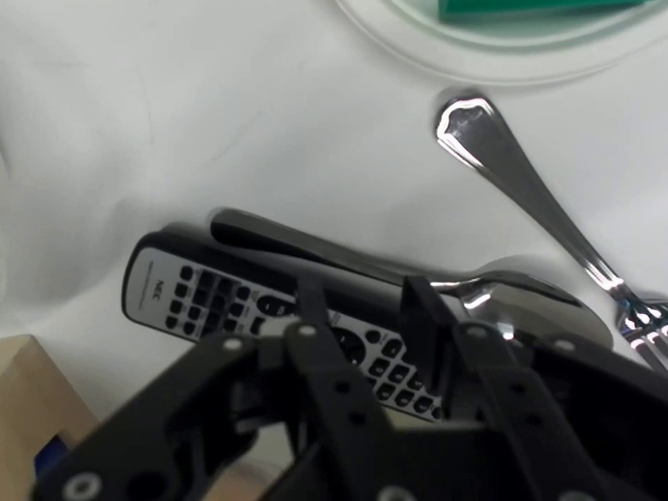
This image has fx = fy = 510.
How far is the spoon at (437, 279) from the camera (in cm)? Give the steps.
Actual size ≈ 17.3 cm
Edges: (226, 209), (612, 338)
Size in pixels = sqrt((612 - 226)^2 + (338 - 209)^2) = 407 px
Depth = focal length * actual size / size in pixels = 510 * 17.3 / 407 = 21.7 cm
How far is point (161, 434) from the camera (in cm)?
9.0
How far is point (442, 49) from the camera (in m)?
0.165
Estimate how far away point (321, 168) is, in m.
0.204
